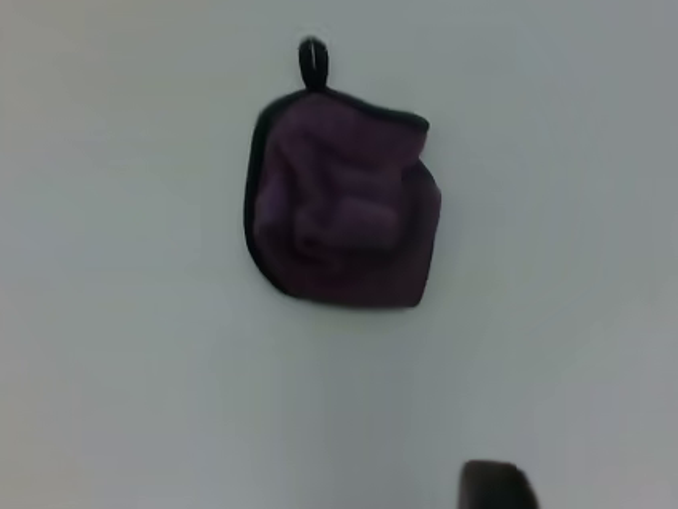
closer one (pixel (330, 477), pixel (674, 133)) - pixel (330, 477)
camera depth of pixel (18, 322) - 54.4 centimeters
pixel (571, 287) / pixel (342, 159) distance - 15.6 centimeters
